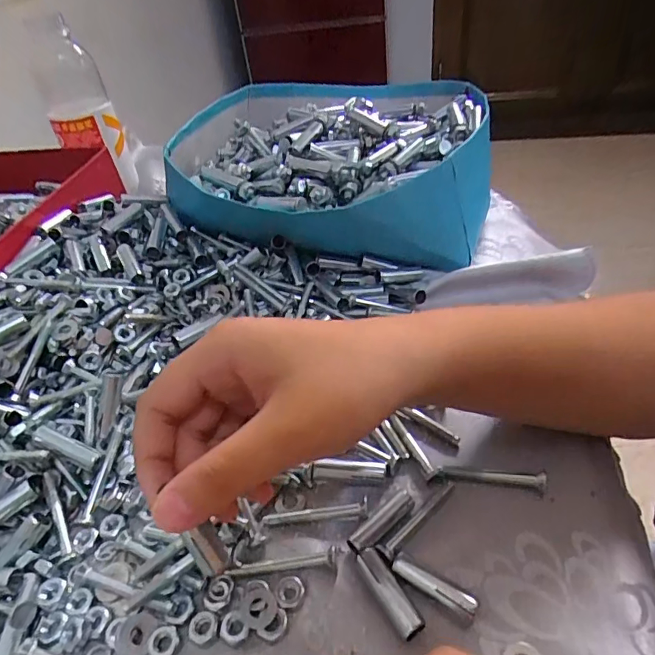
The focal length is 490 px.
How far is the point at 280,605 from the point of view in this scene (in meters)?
0.223

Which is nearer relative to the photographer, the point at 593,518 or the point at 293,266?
the point at 593,518

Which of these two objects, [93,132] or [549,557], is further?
[93,132]

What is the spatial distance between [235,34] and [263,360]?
1.871 meters

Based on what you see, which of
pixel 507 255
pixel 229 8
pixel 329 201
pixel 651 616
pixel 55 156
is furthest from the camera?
pixel 229 8

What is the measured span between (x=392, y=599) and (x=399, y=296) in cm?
21.5

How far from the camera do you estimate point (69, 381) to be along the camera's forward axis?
32.2 centimetres

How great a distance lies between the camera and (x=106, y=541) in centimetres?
25.6

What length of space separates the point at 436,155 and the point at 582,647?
1.070ft

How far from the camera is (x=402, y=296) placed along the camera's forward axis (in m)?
0.372

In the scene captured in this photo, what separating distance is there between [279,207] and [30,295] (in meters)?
0.184

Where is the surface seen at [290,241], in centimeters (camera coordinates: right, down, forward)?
(-3.0, -7.0, 39.6)

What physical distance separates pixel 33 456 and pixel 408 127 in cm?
37.3

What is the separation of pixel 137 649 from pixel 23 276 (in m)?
0.263

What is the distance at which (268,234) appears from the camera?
1.299ft

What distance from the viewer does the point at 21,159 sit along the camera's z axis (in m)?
0.514

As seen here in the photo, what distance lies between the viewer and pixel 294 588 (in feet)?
0.749

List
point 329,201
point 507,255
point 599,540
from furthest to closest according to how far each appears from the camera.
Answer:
point 507,255 > point 329,201 > point 599,540

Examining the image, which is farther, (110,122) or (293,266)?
(110,122)

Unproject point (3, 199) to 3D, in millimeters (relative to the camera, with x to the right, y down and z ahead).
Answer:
(-320, -126, 483)

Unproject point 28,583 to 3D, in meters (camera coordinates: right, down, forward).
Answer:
(-0.145, 0.124, 0.236)

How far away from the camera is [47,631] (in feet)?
0.738

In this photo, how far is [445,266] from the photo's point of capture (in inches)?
15.58
